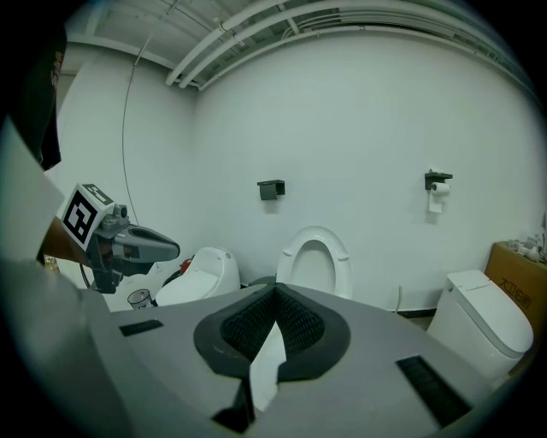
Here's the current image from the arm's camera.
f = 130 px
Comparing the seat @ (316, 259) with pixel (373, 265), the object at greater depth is pixel (373, 265).
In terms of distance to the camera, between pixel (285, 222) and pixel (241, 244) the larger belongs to pixel (241, 244).
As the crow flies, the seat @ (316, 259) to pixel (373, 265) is 52cm.
